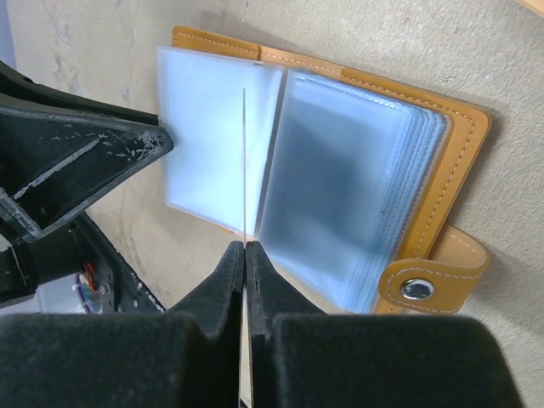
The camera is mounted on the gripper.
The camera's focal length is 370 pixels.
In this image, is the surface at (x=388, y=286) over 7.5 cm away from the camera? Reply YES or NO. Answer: YES
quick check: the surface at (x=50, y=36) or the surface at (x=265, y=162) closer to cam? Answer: surface at (x=265, y=162)
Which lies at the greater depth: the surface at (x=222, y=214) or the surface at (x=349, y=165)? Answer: surface at (x=222, y=214)
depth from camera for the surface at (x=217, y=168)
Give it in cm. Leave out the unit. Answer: 19.1
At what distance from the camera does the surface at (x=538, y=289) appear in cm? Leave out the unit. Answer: 12.4
